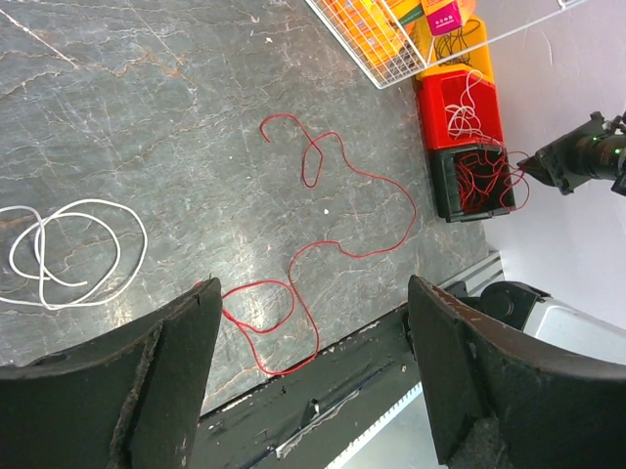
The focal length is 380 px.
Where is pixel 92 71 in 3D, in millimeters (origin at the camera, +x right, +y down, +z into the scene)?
(-173, -125, 289)

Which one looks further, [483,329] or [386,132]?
[386,132]

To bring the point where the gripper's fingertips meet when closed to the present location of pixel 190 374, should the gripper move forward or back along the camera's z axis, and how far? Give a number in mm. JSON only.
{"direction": "back", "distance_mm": 38}

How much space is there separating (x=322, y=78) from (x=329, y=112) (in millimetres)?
44

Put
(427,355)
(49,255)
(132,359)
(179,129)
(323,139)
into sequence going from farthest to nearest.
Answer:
(323,139) > (179,129) > (49,255) > (427,355) > (132,359)

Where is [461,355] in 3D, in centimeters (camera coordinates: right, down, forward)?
(3.4, 2.9, 9.1)

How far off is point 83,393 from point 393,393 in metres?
0.494

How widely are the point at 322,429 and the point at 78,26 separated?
1.394 ft

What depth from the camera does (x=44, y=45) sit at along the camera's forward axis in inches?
10.59

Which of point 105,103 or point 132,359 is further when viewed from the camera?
point 105,103

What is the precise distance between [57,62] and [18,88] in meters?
0.035

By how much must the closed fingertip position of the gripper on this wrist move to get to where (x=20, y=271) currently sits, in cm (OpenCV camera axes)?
(-19.0, 0.4, 9.5)

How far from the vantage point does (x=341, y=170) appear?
1.592 feet

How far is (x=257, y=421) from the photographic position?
1.162ft

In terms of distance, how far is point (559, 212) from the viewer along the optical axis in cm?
73.8

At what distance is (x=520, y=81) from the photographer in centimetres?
74.4

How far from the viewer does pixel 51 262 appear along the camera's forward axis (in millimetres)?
257

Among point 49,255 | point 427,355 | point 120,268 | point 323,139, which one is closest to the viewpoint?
point 427,355

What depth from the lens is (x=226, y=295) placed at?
0.347 metres

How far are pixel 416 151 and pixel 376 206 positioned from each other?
0.159 metres

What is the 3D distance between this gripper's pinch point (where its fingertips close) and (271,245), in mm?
247

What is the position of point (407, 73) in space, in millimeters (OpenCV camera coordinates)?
(124, -227, 535)

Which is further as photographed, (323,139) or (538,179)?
(538,179)

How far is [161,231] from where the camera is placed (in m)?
0.313

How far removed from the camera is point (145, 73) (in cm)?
31.8

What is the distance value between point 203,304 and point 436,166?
0.573m

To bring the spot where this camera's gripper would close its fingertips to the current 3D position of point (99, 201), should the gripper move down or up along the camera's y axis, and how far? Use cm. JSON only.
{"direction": "up", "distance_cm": 4.3}
